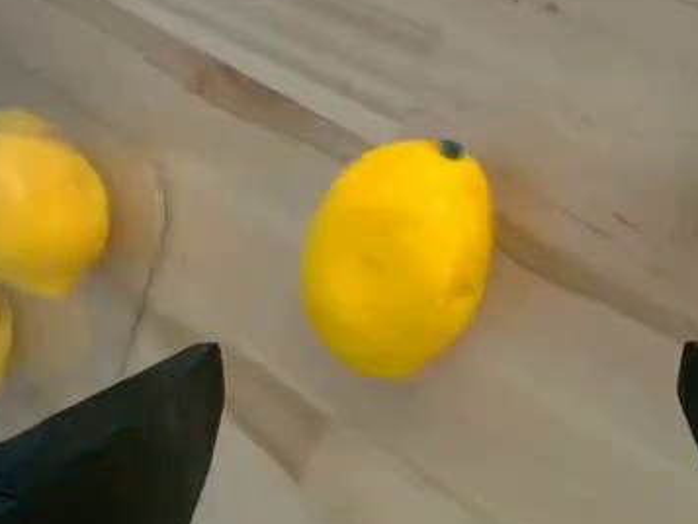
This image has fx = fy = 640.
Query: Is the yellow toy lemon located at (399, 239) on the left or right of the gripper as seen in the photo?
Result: left
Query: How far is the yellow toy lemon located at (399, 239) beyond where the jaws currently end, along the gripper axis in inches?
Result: 2.1
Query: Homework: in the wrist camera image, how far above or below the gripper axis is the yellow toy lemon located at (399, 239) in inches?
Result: up 0.2
